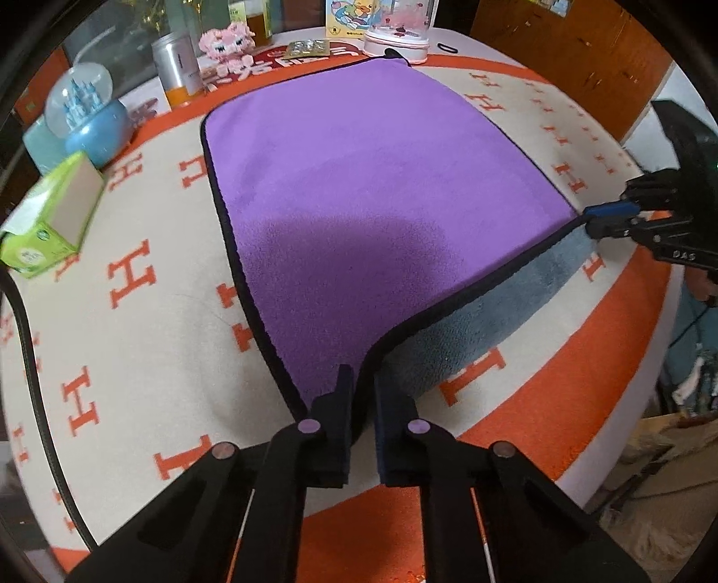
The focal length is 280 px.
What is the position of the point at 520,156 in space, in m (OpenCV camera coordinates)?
(0.168, -0.152, 0.218)

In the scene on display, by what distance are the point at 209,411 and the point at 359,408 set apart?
0.084 metres

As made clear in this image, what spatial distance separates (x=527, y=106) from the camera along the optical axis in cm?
28.8

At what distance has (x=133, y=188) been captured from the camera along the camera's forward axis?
0.598 ft

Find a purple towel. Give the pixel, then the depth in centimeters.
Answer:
(372, 179), 18.4 centimeters

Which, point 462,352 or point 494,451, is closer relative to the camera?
point 494,451

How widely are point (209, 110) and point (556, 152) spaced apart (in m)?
0.426

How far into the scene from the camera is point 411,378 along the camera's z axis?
4.91 inches

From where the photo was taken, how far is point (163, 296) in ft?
0.489

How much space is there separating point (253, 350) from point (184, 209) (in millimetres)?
128

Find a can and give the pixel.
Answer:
(177, 67)

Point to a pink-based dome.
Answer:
(397, 32)

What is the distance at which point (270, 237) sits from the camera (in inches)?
6.38

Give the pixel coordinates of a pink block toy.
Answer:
[226, 40]

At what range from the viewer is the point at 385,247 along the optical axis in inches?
6.49

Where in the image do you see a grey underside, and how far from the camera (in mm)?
(471,323), 138 mm

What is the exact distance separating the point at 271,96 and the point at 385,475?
1.081 feet

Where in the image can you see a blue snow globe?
(85, 117)

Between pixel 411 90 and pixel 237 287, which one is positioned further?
pixel 411 90

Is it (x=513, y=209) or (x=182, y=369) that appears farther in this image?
(x=513, y=209)

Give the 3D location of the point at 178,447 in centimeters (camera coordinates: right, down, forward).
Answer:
(-10.3, 8.2, 11.8)

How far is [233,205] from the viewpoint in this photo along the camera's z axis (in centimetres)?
16.9

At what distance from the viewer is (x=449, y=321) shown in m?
0.135
